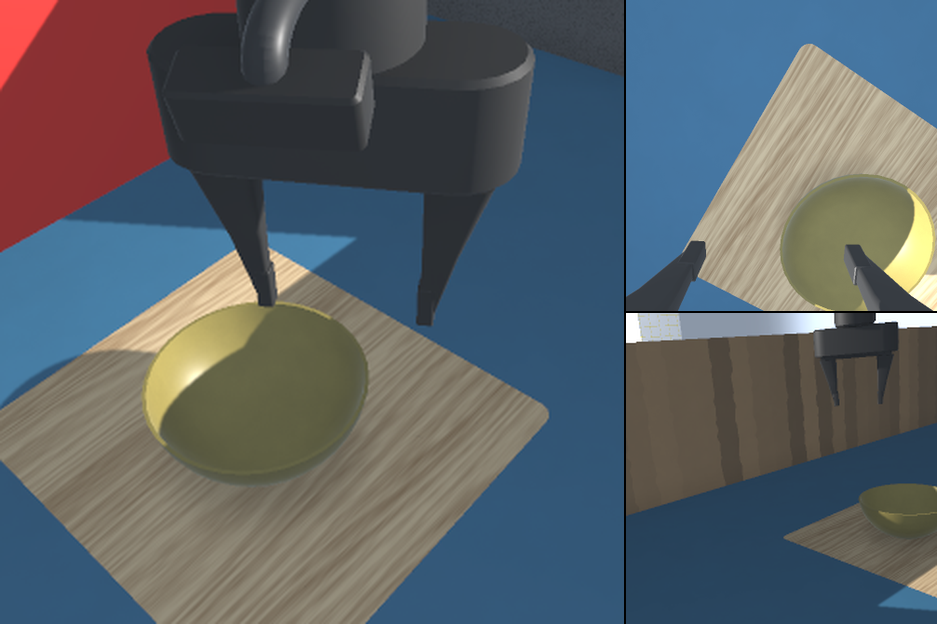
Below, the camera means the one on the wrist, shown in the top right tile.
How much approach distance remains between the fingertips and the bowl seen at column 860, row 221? 22.5 cm
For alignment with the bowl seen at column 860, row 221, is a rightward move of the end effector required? yep
